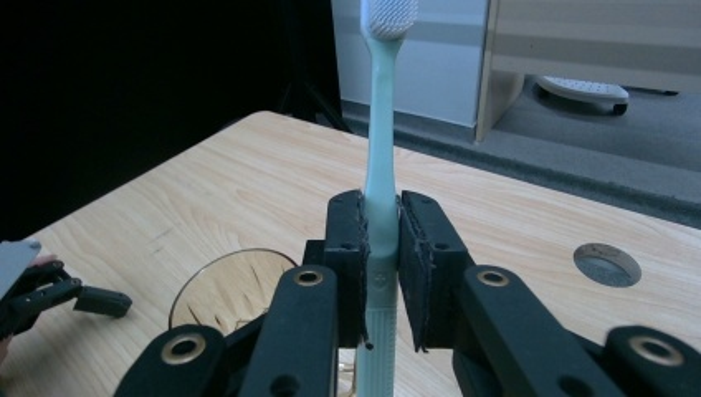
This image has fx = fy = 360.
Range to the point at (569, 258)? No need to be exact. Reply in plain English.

Measured from the camera, the point at (569, 258) is 32 cm away.

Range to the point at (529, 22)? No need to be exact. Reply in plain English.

Measured from the camera, the point at (529, 22) is 127 cm away.

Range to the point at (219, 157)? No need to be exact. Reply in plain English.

Measured from the camera, the point at (219, 157) is 54 cm away.

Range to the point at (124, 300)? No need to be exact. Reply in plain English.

Measured from the camera, the point at (124, 300) is 31 cm away.

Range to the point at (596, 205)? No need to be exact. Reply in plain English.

Measured from the camera, the point at (596, 205) is 37 cm away.

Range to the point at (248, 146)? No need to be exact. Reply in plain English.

Measured from the camera, the point at (248, 146) is 55 cm away.

